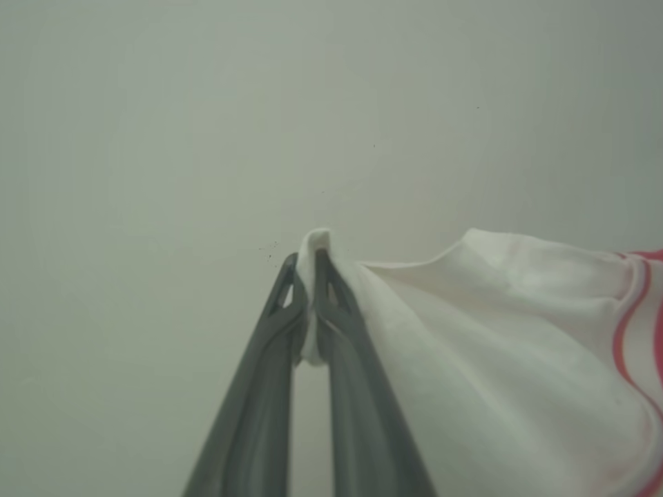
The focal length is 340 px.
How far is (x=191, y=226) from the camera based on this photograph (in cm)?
40.7

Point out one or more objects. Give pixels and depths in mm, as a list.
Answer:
- pale wall [90, 137]: 387 mm

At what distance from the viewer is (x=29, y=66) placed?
0.38 metres

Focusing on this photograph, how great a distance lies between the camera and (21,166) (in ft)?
1.22

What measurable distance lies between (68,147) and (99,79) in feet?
0.29

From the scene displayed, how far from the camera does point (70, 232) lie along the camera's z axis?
0.38 m

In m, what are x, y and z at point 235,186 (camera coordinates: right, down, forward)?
(-0.118, -0.077, 0.418)

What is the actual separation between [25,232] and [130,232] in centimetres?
11.6

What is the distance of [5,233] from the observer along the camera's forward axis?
36.7cm

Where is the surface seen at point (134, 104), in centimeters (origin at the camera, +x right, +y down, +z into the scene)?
(-23.7, -17.4, 39.5)

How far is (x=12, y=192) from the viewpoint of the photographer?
14.56 inches

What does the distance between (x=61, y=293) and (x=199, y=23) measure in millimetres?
365

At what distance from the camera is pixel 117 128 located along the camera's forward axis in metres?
0.39

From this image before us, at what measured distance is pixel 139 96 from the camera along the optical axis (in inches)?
15.59

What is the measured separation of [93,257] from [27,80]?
0.23 metres
